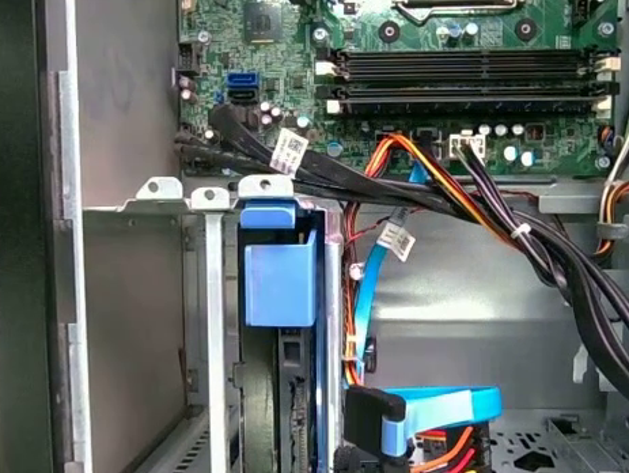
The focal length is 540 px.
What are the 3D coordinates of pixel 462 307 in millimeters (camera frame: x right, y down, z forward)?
(90, 43, 322)

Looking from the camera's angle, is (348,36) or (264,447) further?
(348,36)

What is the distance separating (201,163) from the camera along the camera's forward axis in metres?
0.31

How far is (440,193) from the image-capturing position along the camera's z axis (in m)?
0.26

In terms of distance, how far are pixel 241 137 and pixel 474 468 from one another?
17.3cm

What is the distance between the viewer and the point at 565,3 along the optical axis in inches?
11.57

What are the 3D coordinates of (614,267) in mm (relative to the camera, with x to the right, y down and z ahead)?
(167, 17, 290)

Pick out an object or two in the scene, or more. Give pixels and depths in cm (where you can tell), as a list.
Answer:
- blue flat cable [431,411]
- disk [275,283]: 17.2 cm

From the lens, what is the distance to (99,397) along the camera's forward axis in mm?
219

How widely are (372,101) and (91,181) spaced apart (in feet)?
0.48

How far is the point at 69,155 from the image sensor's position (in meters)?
0.17

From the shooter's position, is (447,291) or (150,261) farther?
(447,291)

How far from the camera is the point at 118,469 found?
0.734ft

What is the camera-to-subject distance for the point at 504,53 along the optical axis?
0.29m

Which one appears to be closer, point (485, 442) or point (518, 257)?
point (485, 442)

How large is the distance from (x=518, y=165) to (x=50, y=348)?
0.25m

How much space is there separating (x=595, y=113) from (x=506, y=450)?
193mm

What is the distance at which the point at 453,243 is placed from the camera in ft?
1.06
